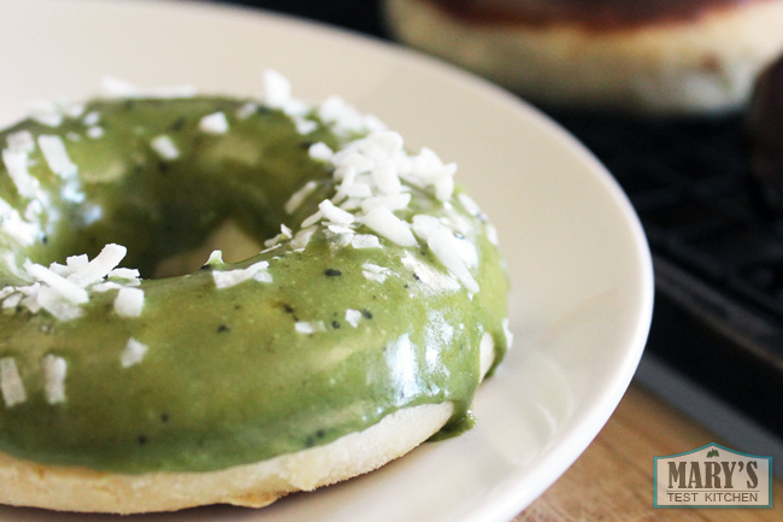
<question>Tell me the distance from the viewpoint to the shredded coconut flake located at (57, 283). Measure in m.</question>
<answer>0.172 metres</answer>
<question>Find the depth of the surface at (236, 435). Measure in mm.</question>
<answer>165 millimetres</answer>
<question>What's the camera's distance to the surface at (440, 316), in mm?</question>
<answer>181 millimetres</answer>
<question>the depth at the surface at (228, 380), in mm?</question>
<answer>167 millimetres</answer>
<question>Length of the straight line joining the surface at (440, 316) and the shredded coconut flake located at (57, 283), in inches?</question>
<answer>2.1 inches</answer>
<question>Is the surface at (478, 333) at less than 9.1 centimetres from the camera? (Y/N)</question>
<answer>N</answer>
